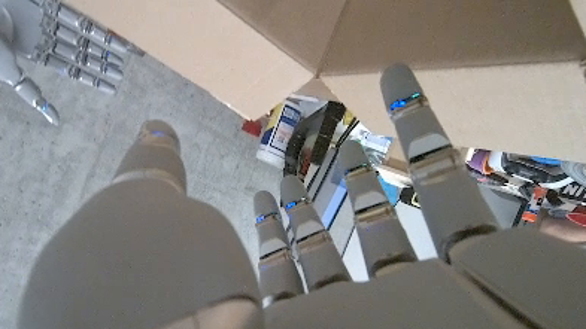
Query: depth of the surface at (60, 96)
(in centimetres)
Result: Approx. 79.8 cm.
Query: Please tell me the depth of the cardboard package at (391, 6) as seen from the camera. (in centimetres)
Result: Approx. 30.5 cm.
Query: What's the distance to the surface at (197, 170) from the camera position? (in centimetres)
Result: Approx. 121.0 cm.
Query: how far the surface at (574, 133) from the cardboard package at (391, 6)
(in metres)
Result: Approx. 0.155 m.
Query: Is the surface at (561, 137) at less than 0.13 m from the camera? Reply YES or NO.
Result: NO.
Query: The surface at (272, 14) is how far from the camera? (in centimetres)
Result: Approx. 30.5 cm.
